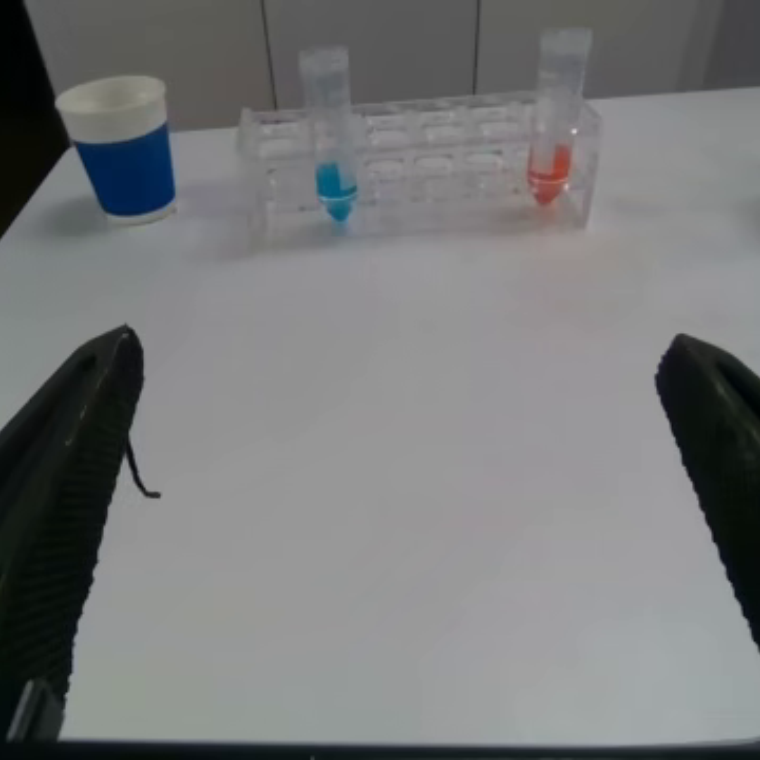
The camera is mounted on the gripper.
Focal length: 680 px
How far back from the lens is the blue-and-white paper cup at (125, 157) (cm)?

about 48.6 cm

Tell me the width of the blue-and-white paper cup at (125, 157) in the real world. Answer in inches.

about 2.5 in

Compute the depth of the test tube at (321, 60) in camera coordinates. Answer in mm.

about 436 mm

